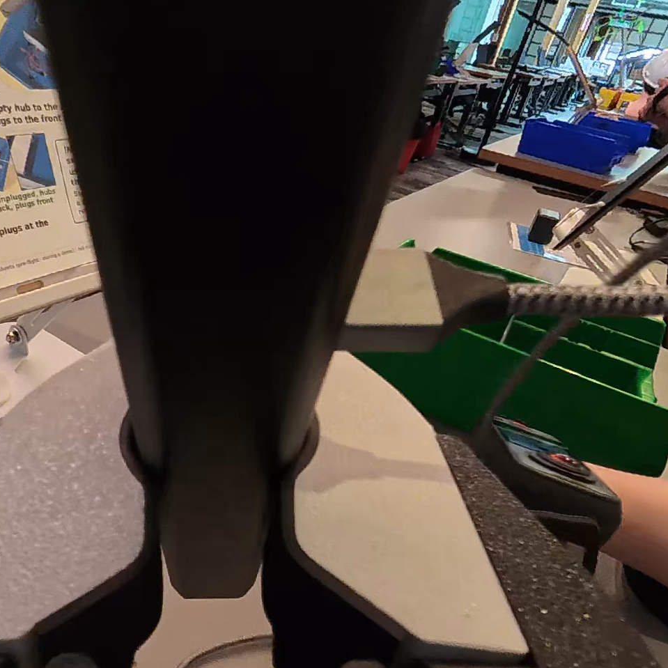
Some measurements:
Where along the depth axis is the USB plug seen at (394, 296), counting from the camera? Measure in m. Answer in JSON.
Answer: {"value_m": 0.099}
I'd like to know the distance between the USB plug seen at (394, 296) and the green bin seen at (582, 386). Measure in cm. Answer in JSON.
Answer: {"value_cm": 44.7}
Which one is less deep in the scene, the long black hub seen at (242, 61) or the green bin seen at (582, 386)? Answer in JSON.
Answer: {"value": "long black hub"}
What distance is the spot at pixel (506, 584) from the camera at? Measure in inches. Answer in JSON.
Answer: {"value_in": 2.9}
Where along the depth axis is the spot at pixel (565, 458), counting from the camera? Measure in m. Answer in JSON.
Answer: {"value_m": 0.255}
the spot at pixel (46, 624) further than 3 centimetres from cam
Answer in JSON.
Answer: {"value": true}
